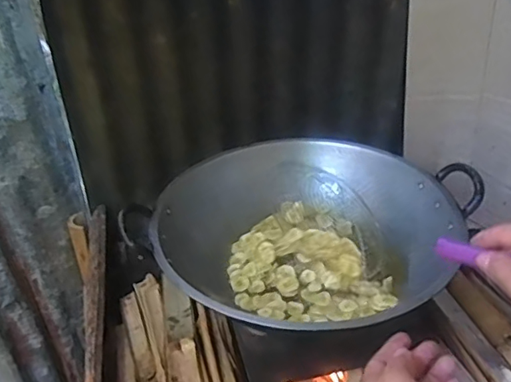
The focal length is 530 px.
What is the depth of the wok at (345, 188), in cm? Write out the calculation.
Opposite edges: (117, 224), (468, 227)
Actual size ≈ 49.8 cm
Size in the image = √((468 - 117)² + (227 - 224)²) = 351 px
Depth = focal length × actual size / size in the image = 530 × 49.8 / 351 = 75.2 cm
